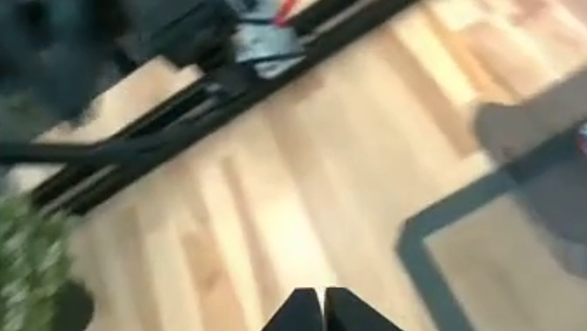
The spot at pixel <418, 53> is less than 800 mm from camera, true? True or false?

True

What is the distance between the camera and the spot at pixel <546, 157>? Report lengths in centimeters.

47.3 cm

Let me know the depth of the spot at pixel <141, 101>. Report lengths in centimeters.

74.5 cm

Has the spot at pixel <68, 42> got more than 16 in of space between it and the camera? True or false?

False

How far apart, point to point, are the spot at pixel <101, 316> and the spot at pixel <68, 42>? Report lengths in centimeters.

44.3 cm

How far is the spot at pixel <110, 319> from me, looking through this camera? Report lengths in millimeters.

583 mm

